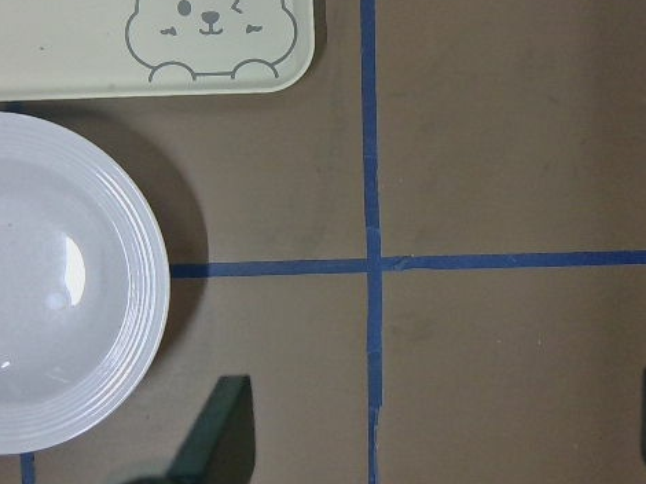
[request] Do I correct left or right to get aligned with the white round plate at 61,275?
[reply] left
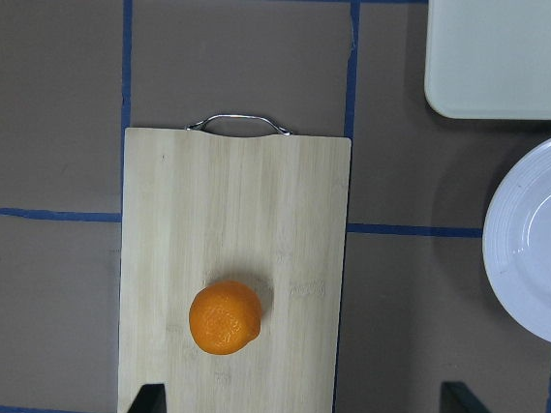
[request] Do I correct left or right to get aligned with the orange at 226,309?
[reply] left
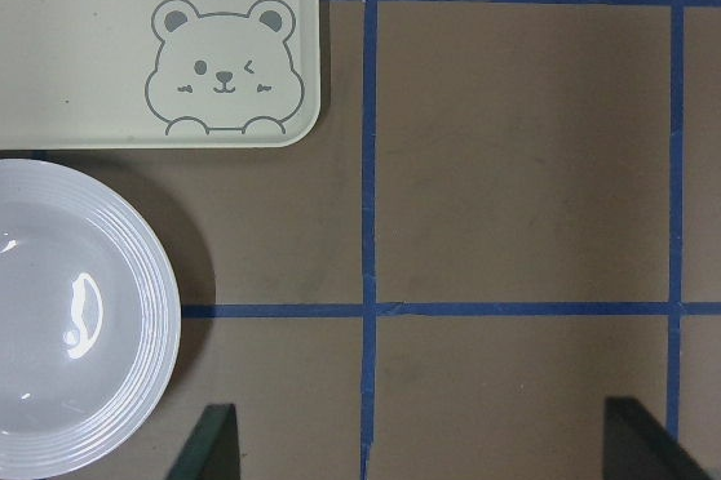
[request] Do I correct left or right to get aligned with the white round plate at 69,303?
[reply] left
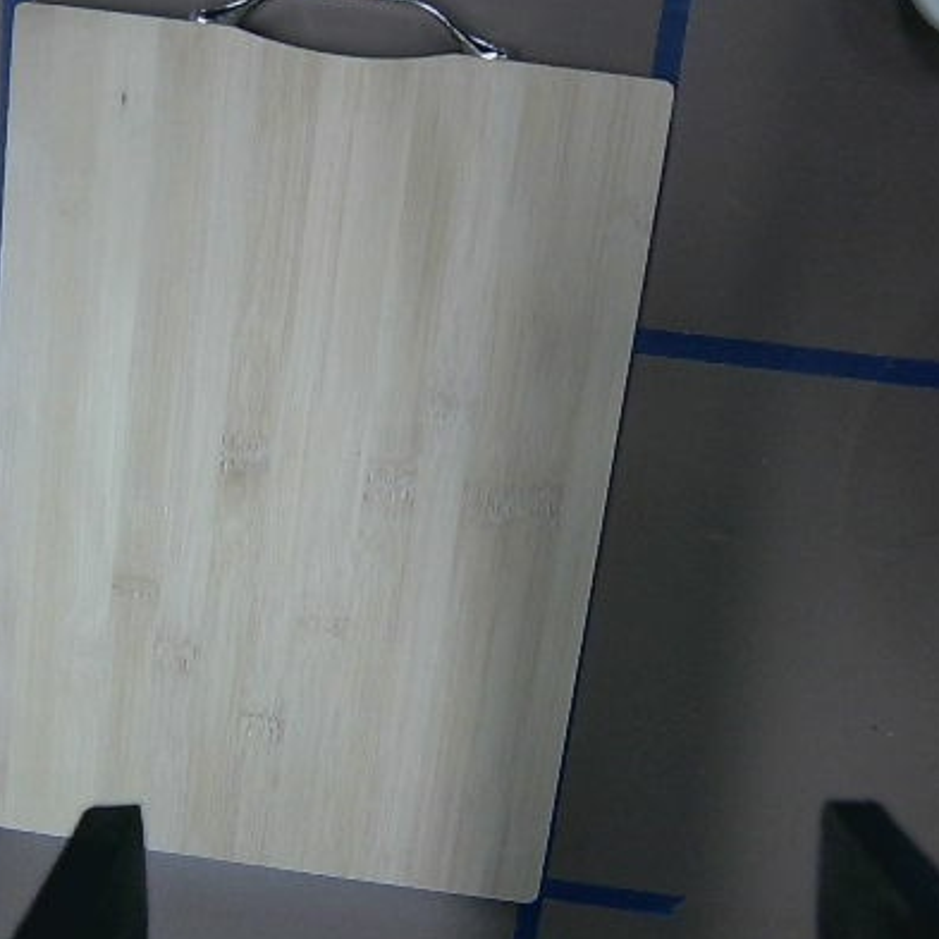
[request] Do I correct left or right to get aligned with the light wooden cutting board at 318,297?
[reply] left
